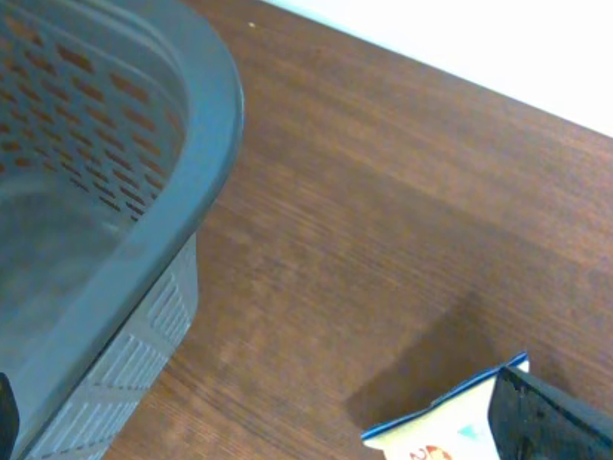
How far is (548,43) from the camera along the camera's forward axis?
0.477 meters

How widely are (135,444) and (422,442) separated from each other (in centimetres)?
22.6

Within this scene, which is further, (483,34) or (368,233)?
(483,34)

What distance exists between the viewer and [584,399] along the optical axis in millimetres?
421

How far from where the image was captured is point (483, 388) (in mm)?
378

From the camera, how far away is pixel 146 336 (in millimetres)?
258

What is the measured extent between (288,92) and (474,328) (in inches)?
11.91

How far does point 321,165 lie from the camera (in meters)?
0.494

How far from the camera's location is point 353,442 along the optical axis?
394mm

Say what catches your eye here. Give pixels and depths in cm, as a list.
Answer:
- grey slotted basket [212,100]: 16.9 cm

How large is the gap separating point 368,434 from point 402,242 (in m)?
0.173

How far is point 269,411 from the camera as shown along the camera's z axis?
398 mm

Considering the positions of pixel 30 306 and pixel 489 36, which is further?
pixel 489 36

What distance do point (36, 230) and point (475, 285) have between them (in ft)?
1.313

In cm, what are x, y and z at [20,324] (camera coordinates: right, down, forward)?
(-24.0, 7.9, 38.0)

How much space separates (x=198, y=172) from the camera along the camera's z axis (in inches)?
6.21

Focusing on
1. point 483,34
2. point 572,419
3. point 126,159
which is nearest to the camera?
point 572,419

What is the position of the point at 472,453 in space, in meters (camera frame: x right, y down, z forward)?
(0.121, 0.165, 0.368)
